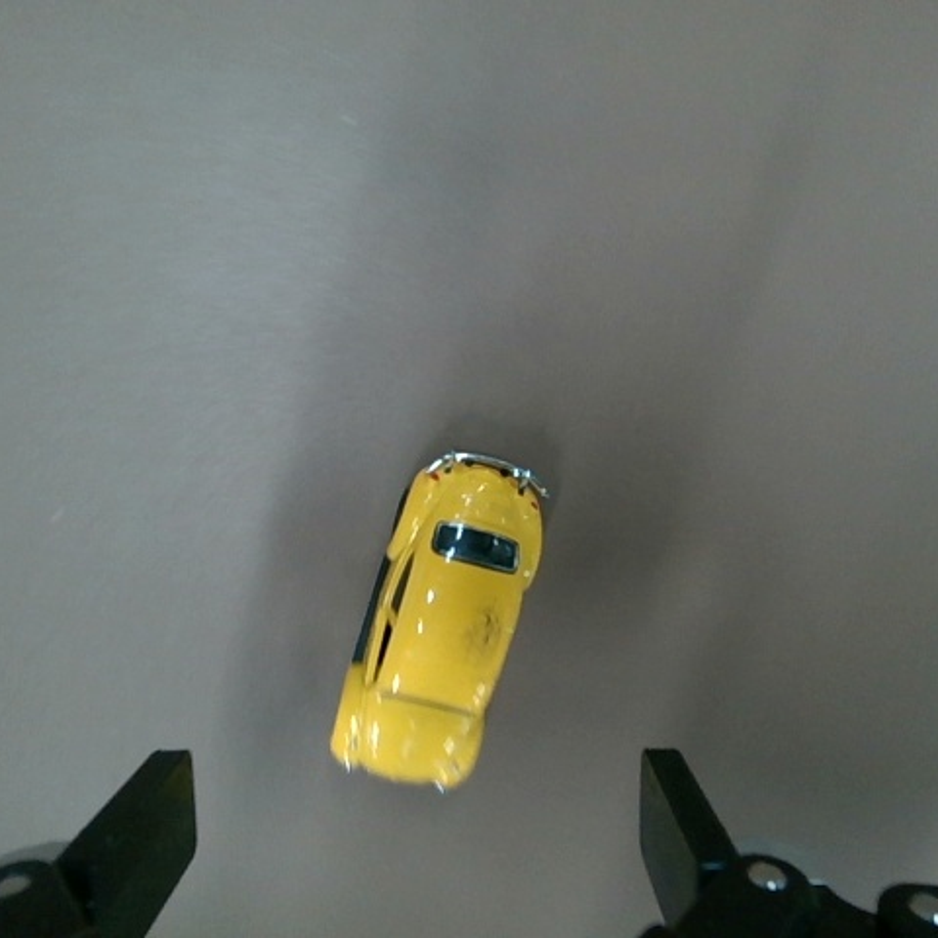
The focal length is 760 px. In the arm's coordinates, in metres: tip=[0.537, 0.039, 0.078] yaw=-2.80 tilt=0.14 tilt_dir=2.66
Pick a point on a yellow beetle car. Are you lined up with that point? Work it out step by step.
Yellow beetle car: at (458, 567)
Going straight down, the gripper lands at: (413, 665)
Offset right in the image ≈ 0.013 m
Offset up in the image ≈ 0.026 m
Image right, in the arm's axes = (cos(yaw), sin(yaw)) = (cos(-2.80), sin(-2.80)) = (-0.942, -0.335)
Image up, in the arm's axes = (-sin(yaw), cos(yaw)) = (0.335, -0.942)
Move = offset right × image right + offset up × image up = 0.013 × (-0.942, -0.335) + 0.026 × (0.335, -0.942) = (-0.004, -0.029) m
Target = tip + move = (0.537, 0.039) + (-0.004, -0.029) = (0.533, 0.010) m
Distance to move = √((-0.004)² + (-0.029)²) = 0.029 m
Lined up (within 0.02 m)? 0.029 ≥ 0.02, so no
